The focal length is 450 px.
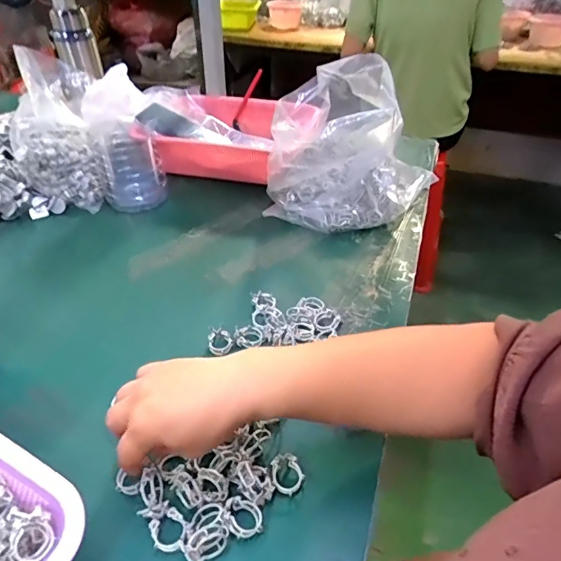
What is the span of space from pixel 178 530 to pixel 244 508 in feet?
0.168

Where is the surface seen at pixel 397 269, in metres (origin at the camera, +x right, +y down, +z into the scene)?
(0.151, -0.014, 0.585)

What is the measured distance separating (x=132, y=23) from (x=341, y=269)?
1.722m

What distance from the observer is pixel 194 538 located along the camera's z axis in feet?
1.047

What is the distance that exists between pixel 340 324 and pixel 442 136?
128.1 centimetres

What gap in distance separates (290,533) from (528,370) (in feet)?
0.678

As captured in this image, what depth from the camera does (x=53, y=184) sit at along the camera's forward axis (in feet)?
2.281

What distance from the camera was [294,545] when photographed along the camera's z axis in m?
0.331

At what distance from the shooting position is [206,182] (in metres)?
0.777

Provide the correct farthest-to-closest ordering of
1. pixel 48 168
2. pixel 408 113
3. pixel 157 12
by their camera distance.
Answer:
pixel 157 12
pixel 408 113
pixel 48 168

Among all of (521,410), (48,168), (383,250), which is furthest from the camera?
(48,168)

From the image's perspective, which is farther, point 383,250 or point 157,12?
point 157,12

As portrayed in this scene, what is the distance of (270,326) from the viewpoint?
0.491 meters

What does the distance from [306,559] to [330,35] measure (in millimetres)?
1683

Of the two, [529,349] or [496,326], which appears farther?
[496,326]

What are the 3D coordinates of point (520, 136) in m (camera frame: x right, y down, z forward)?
(1.285, -0.771, 2.415)

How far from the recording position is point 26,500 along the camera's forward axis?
0.309 meters

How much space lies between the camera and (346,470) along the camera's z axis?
0.373 m

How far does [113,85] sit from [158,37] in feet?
4.087

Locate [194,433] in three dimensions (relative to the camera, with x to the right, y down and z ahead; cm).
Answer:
(-6.0, 10.7, 31.6)

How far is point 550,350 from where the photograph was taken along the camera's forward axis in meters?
0.284

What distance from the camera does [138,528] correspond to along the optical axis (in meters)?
0.339

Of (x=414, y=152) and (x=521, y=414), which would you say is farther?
(x=414, y=152)
